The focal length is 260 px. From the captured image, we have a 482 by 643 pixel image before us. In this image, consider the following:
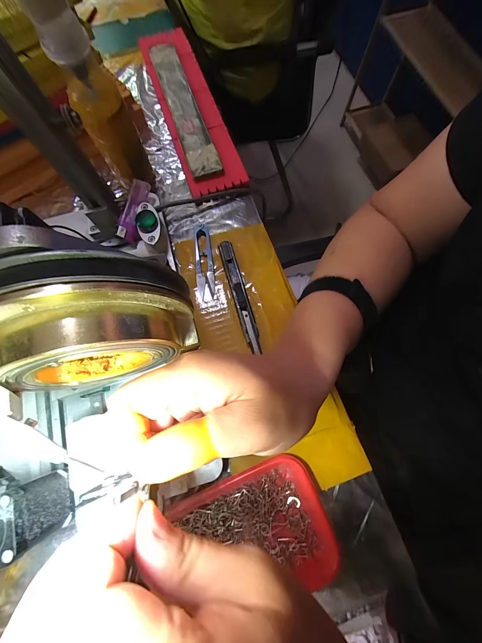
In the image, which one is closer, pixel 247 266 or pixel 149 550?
pixel 149 550

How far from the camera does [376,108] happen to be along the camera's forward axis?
1342 millimetres

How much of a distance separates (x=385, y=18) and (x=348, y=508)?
1571 millimetres

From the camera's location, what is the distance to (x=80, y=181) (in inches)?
10.25

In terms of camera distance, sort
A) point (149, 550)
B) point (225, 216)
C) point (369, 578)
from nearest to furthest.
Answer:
point (149, 550)
point (369, 578)
point (225, 216)

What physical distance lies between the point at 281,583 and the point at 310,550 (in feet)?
0.564

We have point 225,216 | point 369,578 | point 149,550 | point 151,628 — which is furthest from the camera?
point 225,216

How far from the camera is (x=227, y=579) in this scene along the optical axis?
10.6 centimetres

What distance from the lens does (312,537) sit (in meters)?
0.241

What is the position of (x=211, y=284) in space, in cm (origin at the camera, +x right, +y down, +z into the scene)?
(-3.6, -4.6, 32.0)

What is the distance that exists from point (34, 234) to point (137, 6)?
75.1cm

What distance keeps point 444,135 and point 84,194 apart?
355mm

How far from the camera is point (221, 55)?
25.51 inches

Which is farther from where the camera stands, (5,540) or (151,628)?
(5,540)

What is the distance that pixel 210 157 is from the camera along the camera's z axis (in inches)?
14.02

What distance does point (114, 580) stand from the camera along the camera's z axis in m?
0.086

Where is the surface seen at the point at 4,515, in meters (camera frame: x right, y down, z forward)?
(-0.152, 0.125, 0.165)

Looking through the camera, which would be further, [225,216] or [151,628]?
[225,216]

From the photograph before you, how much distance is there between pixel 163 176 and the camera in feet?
1.259

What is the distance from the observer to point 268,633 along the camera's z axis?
0.287 feet

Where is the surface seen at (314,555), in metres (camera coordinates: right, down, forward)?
(0.068, 0.215, 0.237)

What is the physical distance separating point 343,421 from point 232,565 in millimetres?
195

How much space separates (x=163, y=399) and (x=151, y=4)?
793 millimetres
